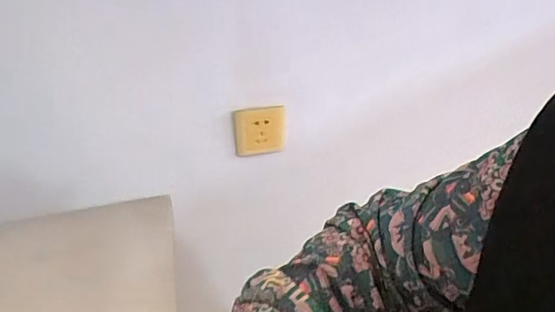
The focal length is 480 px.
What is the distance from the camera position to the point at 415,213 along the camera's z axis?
334mm

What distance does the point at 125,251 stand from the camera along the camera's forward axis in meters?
0.461

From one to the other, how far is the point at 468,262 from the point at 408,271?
48 mm

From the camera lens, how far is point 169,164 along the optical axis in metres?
0.814

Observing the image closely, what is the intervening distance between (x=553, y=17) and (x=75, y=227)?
0.865 metres

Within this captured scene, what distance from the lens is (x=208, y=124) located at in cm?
77.9

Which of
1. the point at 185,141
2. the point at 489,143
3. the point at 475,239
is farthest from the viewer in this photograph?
the point at 489,143

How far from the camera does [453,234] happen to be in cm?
30.0

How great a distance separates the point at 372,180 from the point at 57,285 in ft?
2.302

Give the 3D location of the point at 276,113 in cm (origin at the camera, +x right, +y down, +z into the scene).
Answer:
(-0.2, -7.2, 81.5)

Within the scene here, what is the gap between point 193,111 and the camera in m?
0.741

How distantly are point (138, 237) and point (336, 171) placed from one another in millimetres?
539

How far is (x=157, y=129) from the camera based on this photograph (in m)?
0.753

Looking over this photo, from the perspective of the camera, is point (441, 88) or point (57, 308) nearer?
point (57, 308)

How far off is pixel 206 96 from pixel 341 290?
17.54 inches

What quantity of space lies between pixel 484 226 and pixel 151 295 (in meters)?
0.275

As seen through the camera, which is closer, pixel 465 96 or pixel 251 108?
pixel 251 108

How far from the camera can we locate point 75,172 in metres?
0.804

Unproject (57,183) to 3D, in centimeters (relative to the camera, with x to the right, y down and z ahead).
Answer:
(-36.9, 4.6, 81.2)

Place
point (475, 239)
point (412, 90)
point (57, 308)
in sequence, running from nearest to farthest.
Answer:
point (475, 239)
point (57, 308)
point (412, 90)

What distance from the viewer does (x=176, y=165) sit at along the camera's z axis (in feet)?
2.695

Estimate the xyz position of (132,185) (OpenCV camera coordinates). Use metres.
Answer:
(-0.252, 0.051, 0.843)
